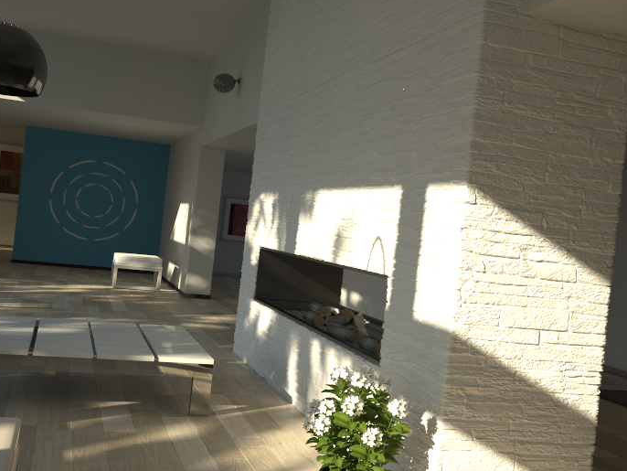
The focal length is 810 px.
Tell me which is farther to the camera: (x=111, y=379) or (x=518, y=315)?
(x=111, y=379)

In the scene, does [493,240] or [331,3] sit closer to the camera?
[493,240]

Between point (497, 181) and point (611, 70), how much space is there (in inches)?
26.3

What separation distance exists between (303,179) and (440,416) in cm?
237

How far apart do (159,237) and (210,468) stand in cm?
1054

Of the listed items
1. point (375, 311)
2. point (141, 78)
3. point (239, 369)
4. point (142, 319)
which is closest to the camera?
point (239, 369)

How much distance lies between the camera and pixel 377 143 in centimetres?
392

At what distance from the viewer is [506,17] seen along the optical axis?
3.03 m

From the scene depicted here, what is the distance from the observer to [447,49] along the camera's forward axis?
129 inches

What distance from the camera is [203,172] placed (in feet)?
34.3

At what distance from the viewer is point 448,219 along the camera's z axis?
3106mm

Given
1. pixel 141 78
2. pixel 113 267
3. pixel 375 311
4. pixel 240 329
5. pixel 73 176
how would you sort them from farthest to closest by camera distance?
pixel 73 176
pixel 113 267
pixel 141 78
pixel 375 311
pixel 240 329

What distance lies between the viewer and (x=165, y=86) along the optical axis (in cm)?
1027

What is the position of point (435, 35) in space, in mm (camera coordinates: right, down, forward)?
(514, -843, 3392)

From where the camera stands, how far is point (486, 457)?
3.08 m

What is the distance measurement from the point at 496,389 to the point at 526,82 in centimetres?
117

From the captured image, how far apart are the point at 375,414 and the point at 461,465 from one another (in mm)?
424

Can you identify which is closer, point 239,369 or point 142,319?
point 239,369

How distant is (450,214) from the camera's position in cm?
310

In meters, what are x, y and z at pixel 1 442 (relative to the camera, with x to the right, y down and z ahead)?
(-0.87, 0.58, 2.30)

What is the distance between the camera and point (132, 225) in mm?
13590

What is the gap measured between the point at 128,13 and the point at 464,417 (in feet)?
21.6

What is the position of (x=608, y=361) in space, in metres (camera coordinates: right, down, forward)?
(2.81, 1.20, 7.65)
